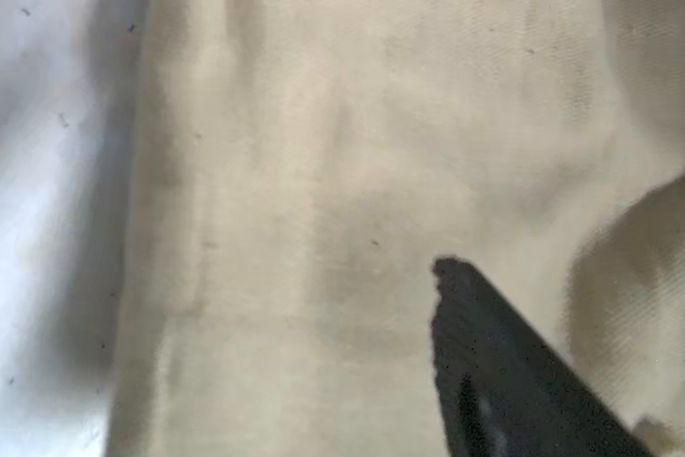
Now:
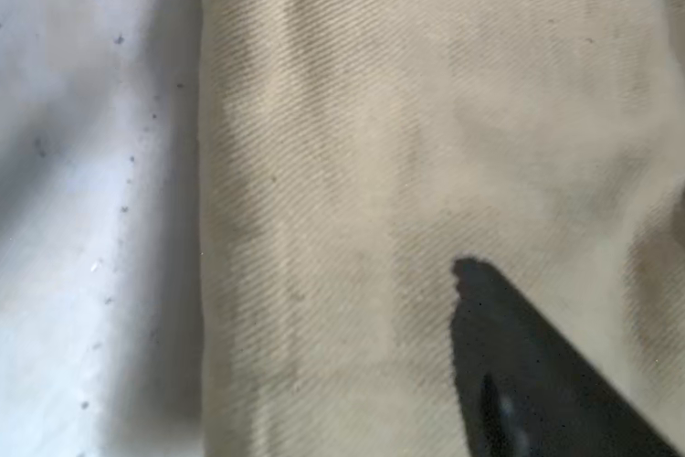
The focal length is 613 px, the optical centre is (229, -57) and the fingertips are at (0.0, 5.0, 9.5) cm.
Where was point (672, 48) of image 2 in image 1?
[613, 64]
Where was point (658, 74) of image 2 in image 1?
[599, 88]
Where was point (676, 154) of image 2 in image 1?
[622, 171]
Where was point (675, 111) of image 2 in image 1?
[618, 127]
